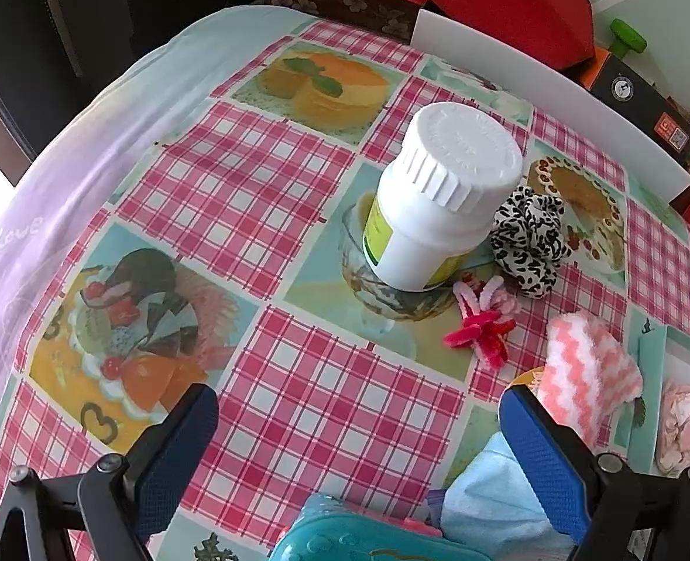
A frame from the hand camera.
Which object has the greater depth, the spot at pixel <307, 40> or the spot at pixel <404, 443>?
spot at pixel <307, 40>
what depth is the spot at pixel <434, 325> at
Measure in meters. Number only.
0.204
Say which is nearer to the lens: the spot at pixel <341, 545> or the spot at pixel <613, 229>.
spot at pixel <341, 545>
What's the distance from my viewpoint to the spot at pixel <649, 262>, in meters? Number only.
0.248
